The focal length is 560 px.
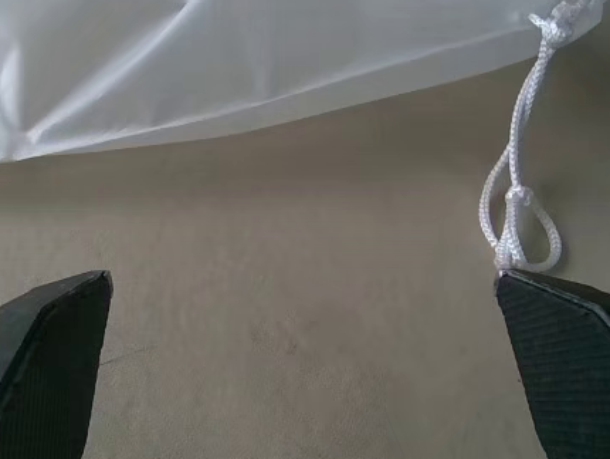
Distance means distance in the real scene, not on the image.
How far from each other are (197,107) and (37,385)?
0.422 feet

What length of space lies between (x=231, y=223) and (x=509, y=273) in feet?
0.33

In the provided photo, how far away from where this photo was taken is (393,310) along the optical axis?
0.17 m

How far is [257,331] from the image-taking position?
159mm

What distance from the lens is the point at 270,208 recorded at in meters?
0.19

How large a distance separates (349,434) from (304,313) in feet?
0.12

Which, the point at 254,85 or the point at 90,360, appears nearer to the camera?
the point at 90,360

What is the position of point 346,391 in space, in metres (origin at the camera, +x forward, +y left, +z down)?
(0.152, -0.011, 0.044)

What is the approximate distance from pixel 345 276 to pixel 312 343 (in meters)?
0.03

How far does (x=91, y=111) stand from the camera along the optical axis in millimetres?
171

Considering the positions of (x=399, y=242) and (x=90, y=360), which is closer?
(x=90, y=360)

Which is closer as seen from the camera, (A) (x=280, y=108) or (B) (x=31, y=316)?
(B) (x=31, y=316)

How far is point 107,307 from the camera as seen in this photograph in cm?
9.5

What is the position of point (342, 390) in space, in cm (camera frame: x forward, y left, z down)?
(15.2, -1.0, 4.4)

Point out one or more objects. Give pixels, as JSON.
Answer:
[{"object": "bag", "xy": [196, 27]}]

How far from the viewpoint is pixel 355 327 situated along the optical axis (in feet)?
0.54

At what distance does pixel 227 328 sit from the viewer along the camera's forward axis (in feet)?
0.52

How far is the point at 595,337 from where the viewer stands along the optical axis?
7.7cm
